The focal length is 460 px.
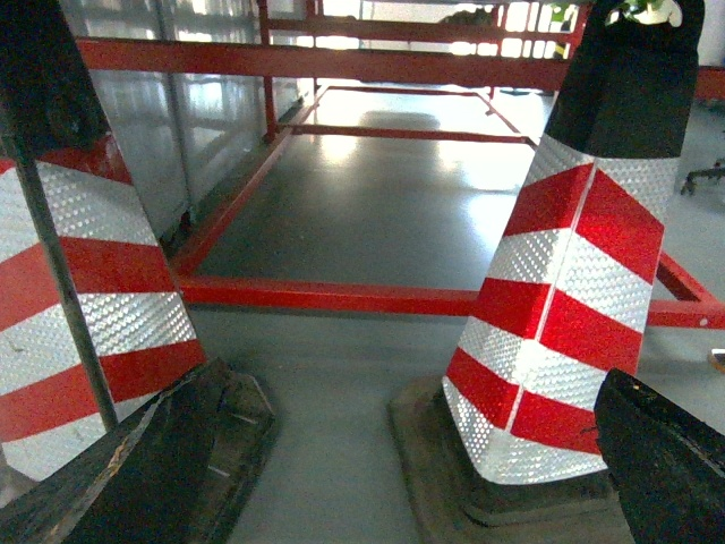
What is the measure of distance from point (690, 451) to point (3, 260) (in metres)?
0.52

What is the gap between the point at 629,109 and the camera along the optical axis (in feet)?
1.35

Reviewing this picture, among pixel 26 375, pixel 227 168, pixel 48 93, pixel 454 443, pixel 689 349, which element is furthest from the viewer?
pixel 227 168

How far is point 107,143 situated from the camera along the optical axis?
1.480 ft

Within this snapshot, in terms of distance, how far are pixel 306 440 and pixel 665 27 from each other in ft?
2.26

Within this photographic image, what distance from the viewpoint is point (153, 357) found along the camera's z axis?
52.6cm

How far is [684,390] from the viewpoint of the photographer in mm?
875

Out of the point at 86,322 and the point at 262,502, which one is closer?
the point at 86,322

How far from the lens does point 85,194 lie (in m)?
0.43

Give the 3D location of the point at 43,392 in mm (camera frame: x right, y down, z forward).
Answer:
(-338, 113, 468)

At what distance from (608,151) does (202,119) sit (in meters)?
1.17

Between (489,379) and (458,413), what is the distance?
0.354 feet

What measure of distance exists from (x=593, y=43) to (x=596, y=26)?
0.057 ft

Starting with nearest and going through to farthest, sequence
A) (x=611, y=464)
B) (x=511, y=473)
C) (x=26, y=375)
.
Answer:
(x=611, y=464) < (x=26, y=375) < (x=511, y=473)

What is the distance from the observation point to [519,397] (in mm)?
530

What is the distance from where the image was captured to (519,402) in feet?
1.74

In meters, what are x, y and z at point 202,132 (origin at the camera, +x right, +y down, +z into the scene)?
(-0.487, -0.431, 1.302)

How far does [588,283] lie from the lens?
473 mm

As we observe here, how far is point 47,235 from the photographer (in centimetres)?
39.7

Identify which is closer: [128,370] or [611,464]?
[611,464]

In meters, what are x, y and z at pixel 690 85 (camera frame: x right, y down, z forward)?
(0.286, -0.179, 0.412)

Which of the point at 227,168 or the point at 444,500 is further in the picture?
the point at 227,168

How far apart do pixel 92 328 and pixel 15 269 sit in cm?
8.2
